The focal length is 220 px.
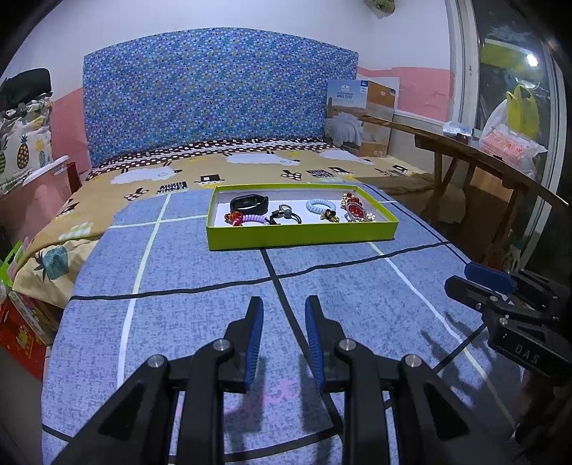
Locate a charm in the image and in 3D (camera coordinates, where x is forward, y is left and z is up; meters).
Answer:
(286, 215), at (0.340, -0.005, 0.047)

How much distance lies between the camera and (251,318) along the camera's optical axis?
9.8 cm

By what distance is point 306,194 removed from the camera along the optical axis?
1.346 ft

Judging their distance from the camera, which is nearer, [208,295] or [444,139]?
[208,295]

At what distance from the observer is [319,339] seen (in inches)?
3.28

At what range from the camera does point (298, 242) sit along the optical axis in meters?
0.283

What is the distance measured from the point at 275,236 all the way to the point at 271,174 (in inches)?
22.16

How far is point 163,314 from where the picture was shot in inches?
7.00

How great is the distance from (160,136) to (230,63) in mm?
622

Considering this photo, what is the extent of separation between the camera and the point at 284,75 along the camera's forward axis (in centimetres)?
114.0

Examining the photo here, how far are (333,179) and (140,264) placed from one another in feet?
2.259

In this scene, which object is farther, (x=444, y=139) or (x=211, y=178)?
(x=211, y=178)

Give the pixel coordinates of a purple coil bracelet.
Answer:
(252, 219)

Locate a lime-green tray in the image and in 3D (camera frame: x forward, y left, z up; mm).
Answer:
(302, 236), at (279, -25, 11)

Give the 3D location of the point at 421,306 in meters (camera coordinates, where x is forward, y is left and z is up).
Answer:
(0.202, -0.152, -0.067)

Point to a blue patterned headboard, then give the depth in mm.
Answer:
(218, 96), 1084 mm

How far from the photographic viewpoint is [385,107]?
1.098 m

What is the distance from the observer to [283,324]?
0.604 ft

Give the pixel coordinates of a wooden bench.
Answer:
(475, 157)

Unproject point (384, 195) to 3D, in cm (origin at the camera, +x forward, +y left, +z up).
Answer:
(47.9, -24.3, 12.1)

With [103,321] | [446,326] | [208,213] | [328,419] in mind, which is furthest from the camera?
[208,213]

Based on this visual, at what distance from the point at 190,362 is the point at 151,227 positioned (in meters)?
0.302

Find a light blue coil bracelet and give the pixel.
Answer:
[320, 205]
